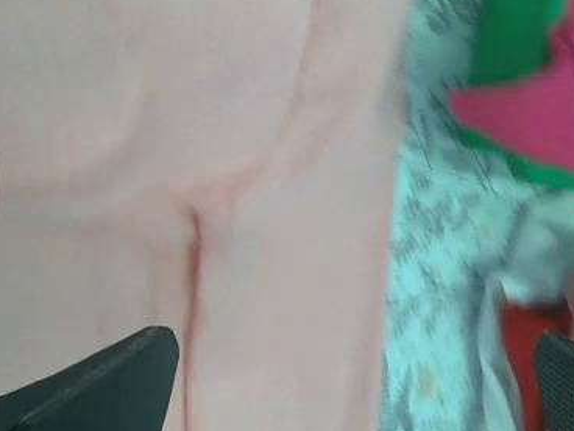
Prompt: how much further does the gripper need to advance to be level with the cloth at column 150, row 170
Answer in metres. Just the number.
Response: 0.109

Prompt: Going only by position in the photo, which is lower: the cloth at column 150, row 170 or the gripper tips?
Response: the gripper tips

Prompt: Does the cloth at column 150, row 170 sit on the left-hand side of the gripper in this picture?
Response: yep

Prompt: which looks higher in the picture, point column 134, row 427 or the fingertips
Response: the fingertips

